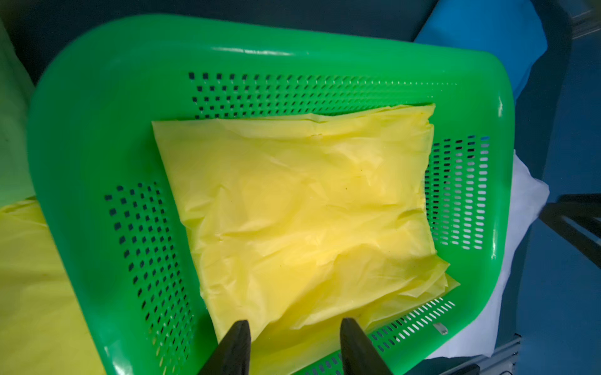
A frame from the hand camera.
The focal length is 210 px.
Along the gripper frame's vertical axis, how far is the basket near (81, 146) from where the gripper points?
6.1 centimetres up
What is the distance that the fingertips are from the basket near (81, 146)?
12.5 centimetres
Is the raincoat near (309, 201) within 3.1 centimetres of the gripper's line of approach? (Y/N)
Y
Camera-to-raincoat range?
19.8 centimetres
